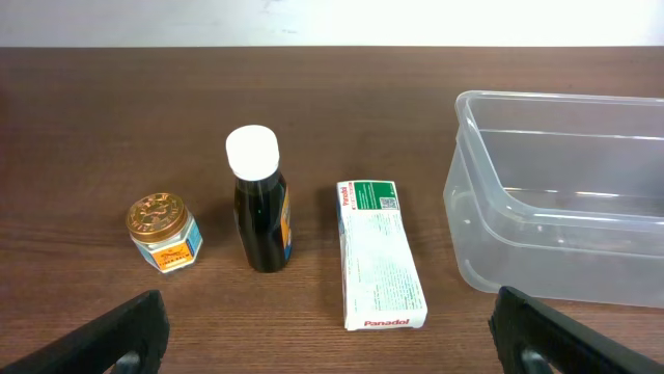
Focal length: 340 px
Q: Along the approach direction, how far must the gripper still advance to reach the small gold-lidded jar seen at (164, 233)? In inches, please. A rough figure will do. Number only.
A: 5
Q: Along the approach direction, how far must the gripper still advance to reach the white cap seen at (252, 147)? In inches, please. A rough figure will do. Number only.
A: 5
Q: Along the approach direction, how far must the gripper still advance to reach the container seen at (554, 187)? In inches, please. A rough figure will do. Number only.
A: 9
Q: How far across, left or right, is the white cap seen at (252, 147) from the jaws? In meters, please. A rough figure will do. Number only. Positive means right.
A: -0.05
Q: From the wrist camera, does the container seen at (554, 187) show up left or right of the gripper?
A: right
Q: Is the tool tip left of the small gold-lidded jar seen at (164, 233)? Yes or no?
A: no
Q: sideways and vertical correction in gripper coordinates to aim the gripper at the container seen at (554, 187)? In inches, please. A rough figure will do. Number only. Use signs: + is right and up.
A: [8, -3]
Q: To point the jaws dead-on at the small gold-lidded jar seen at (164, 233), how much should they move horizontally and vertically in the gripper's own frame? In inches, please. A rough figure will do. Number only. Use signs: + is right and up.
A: [-5, -2]
